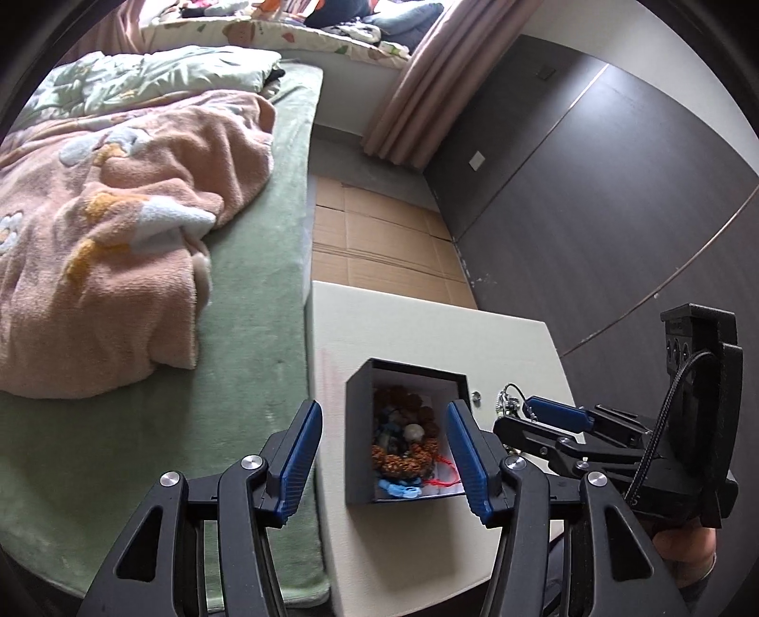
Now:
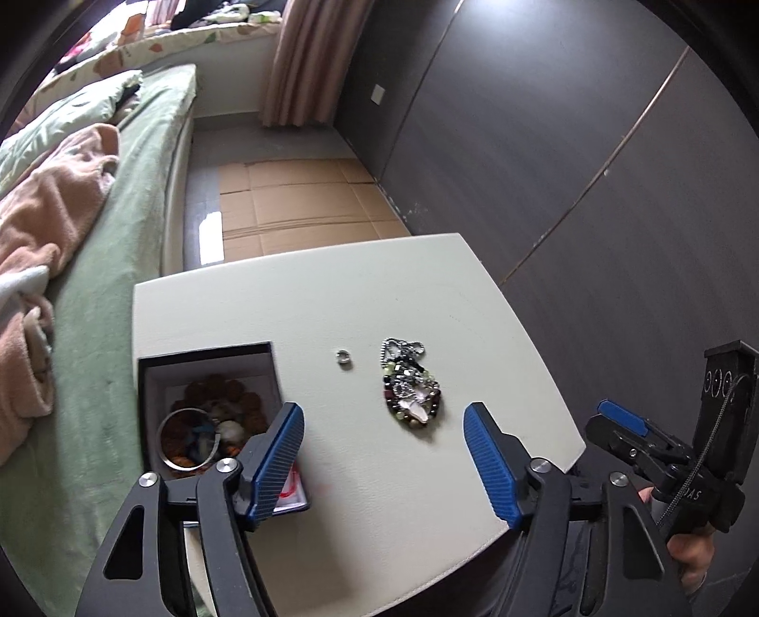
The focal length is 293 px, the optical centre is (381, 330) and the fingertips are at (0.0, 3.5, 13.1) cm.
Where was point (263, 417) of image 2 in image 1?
[437, 427]
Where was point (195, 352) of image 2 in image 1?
[405, 365]
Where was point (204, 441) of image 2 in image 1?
[387, 436]
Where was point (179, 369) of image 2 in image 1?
[388, 375]
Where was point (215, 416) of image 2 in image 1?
[394, 418]
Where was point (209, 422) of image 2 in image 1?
[392, 422]
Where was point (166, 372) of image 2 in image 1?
[380, 375]
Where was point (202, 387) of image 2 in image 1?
[390, 394]
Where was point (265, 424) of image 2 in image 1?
[437, 432]
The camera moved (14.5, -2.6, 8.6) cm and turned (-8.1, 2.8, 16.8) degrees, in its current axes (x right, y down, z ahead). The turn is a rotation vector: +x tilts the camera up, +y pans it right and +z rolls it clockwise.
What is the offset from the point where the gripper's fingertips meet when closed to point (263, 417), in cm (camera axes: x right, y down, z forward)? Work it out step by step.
Same point in image 1: (437, 427)
Lens distortion: too large to triangulate
Depth by eye: about 19.2 cm
Right of the camera: about -8.5 cm
Down from the camera: about 6.3 cm
Offset = (right, down, depth) - fingertips = (-8.5, 6.3, 19.2) - (0.0, 3.5, 13.1) = (-8.5, 2.8, 6.1) cm
Would the fingertips close on that exact spot? no
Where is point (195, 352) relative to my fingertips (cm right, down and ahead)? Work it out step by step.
Same point in image 1: (405, 365)
Lens distortion: too large to triangulate
Depth by eye: about 16.8 cm
Right of the camera: about -12.5 cm
Down from the camera: about 1.5 cm
Offset = (right, down, depth) - fingertips = (-12.5, 1.5, 16.8) - (0.0, 3.5, 13.1) = (-12.5, -2.0, 3.7) cm
Would the fingertips close on that exact spot? no
